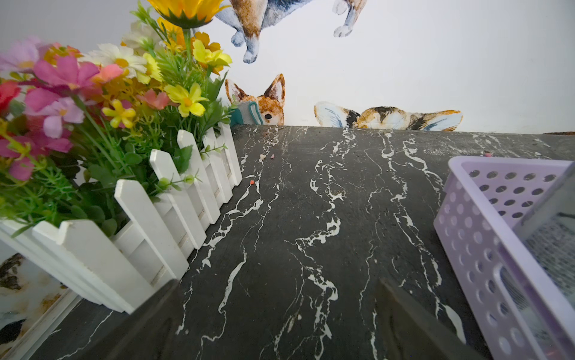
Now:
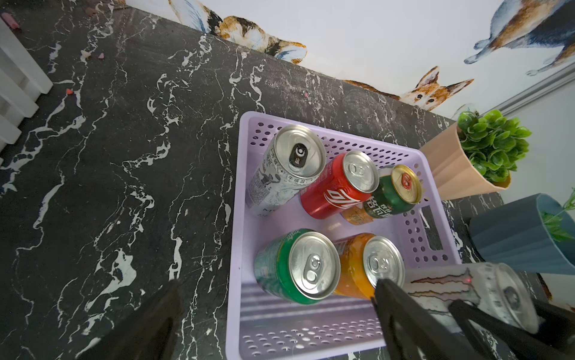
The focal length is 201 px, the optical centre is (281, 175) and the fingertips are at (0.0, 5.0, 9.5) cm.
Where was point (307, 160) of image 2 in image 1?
out of view
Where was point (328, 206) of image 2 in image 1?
out of view
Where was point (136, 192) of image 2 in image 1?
[314, 276]
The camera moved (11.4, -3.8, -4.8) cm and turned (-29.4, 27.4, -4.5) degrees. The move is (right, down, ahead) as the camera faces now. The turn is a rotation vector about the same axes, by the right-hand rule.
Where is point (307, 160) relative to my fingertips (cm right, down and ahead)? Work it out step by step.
In image 1: out of view, so can't triangulate
Depth by eye ≈ 19.3 cm
Right of the camera = (x − centre x) × depth / focal length = (307 − 281) × 19.3 / 201 = 2.5 cm
Down from the camera = (y − centre y) × depth / focal length = (160 − 175) × 19.3 / 201 = -1.4 cm
Offset = (right, down, depth) − fingertips = (2.5, -1.4, 19.3) − (0.0, 5.0, 9.5) = (2.5, -6.4, 9.8) cm
Between the fingers? no
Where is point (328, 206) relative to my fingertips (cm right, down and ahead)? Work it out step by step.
In image 1: out of view, so can't triangulate
Depth by eye ≈ 28.5 cm
Right of the camera ≈ 6.7 cm
Down from the camera ≈ 4.1 cm
Offset = (right, down, depth) − fingertips = (6.7, 4.1, 28.5) − (0.0, 5.0, 9.5) = (6.7, -0.9, 19.0) cm
Between the fingers? no
